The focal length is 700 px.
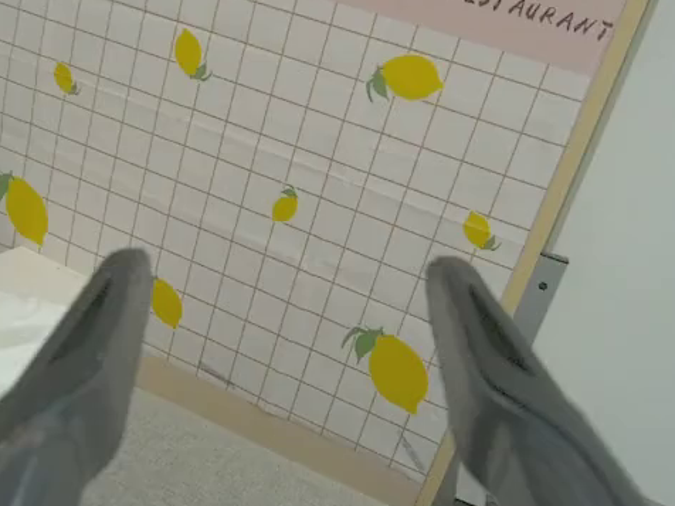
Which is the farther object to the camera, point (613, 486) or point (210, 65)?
point (210, 65)

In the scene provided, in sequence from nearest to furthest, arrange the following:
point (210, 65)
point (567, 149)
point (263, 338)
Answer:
point (567, 149) → point (210, 65) → point (263, 338)

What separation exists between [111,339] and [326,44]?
0.795 m

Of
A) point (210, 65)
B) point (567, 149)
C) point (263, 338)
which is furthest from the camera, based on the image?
point (263, 338)

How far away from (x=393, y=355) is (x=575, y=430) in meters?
0.852

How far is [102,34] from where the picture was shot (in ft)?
2.985

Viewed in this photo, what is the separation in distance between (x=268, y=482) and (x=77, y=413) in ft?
1.159

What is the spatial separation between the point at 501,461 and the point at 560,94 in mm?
762

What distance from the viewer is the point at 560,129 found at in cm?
79.6

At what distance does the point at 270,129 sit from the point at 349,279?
219 millimetres

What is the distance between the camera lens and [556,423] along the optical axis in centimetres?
8.2

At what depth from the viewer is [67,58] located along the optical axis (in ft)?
3.064

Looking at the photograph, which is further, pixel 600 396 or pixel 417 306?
pixel 600 396

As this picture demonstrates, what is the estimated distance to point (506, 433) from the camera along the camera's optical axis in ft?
0.276

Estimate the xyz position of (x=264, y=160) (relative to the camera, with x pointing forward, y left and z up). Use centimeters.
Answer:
(90.0, 9.7, 12.0)

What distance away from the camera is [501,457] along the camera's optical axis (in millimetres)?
85

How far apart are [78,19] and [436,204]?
0.546 meters

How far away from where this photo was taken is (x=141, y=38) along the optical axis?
899 mm

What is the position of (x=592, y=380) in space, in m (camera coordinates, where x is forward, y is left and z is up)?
(1.067, -0.362, -0.182)

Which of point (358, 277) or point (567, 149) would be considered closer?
point (567, 149)

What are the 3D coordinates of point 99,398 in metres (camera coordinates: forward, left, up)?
(0.083, 0.029, -0.018)

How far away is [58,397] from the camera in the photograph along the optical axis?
0.256 ft

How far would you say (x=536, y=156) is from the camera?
81.0 centimetres
